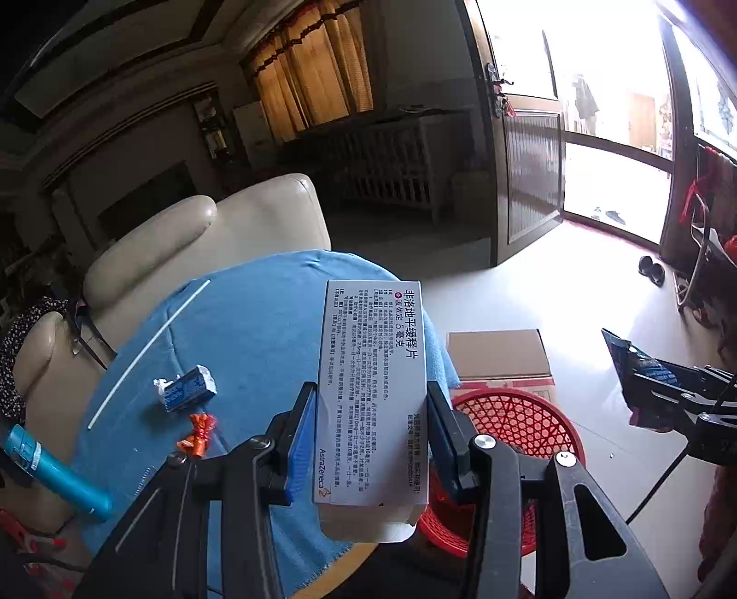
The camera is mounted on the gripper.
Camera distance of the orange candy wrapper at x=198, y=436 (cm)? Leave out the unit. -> 32.0
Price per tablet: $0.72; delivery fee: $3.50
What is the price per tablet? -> $0.72 per tablet
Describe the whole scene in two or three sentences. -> A robot's view shows a living room with a table covered by a blue cloth, a pale leather sofa behind it and an open door letting in bright light. Several small items lie on the cloth, and a gripper in front is holding something up over the table's edge. A red basket sits on the right of the table, and another gripper reaches in from the right side.
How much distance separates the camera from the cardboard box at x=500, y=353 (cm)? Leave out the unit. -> 55.4
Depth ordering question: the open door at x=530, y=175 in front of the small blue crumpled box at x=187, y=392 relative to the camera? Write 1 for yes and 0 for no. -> 0
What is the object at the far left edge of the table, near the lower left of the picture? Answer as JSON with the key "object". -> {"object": "teal bottle"}
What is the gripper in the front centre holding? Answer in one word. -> Box
